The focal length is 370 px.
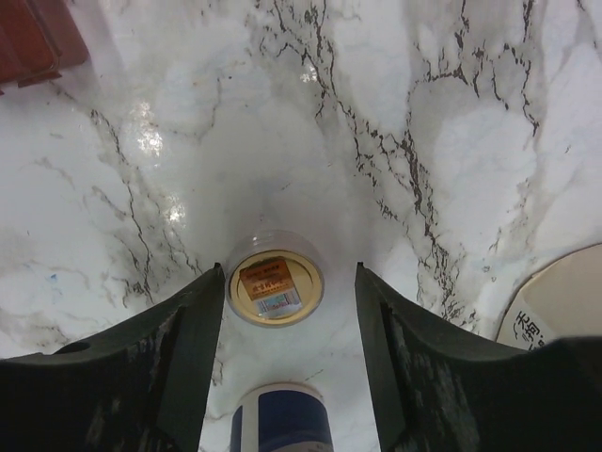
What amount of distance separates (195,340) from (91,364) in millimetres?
52

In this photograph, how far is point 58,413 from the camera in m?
0.053

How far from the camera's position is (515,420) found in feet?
0.143

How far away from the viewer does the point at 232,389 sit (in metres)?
0.188

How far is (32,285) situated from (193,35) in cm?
11.8

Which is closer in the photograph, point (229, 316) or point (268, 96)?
point (268, 96)

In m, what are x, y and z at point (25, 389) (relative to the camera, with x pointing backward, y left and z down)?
(-0.046, 0.035, 0.020)

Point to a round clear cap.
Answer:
(276, 281)

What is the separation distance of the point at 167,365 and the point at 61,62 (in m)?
0.084

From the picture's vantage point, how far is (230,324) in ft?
0.553

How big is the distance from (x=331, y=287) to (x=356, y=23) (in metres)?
0.104

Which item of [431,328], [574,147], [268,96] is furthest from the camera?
[574,147]

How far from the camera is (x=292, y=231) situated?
15.0cm

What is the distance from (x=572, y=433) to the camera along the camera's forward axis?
0.035m

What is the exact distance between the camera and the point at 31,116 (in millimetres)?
121

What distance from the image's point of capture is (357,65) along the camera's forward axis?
0.407 ft

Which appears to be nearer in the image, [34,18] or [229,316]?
[34,18]

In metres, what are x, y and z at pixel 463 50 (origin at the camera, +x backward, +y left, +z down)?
(-0.125, -0.055, -0.061)
